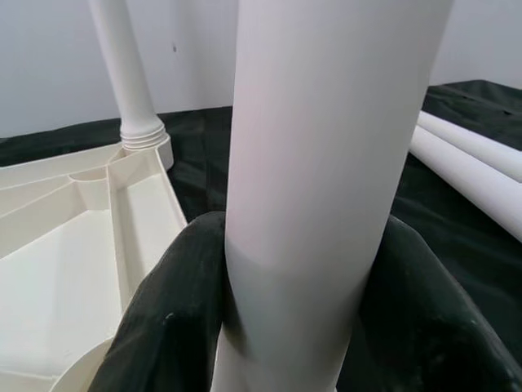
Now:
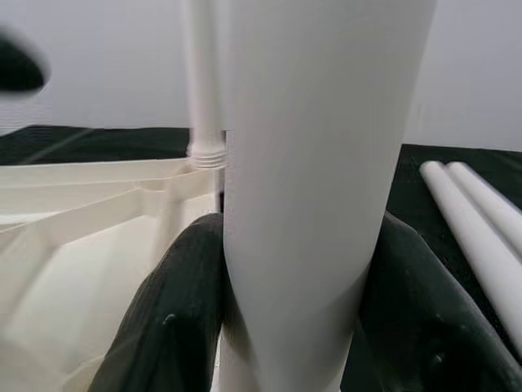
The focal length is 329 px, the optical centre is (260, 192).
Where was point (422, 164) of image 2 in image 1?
hidden
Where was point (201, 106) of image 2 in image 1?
[126, 80]
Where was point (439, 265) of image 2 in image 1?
on the gripper
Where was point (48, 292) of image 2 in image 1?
[5, 316]
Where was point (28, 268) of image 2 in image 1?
out of view
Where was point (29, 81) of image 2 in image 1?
out of view
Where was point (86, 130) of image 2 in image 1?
out of view
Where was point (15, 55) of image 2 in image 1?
out of view
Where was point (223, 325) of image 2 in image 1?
on the gripper
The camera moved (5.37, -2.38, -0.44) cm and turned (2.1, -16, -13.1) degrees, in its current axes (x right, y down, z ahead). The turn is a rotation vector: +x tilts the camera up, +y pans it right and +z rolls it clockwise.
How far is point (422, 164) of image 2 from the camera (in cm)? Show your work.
Same point in image 1: hidden, so can't triangulate
Estimated depth ≈ 49.8 cm
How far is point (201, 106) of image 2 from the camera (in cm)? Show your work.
Same point in image 1: (126, 80)
Lens distortion: small
Corrected for the turn = (126, 80) rotated by (-2.1, 16, 13.1) degrees = (250, 84)
Shift in x = 250 - 201 = 49 px
Pixels from centre = 250 - 260 = -10 px
Depth = (focal length × move right - pixels from centre × move ahead) / shift = (329 × 5.37 - (-10) × (-0.44)) / 49 = (1766.73 - 4.4) / 49 = 1762.33 / 49 = 36.0 cm
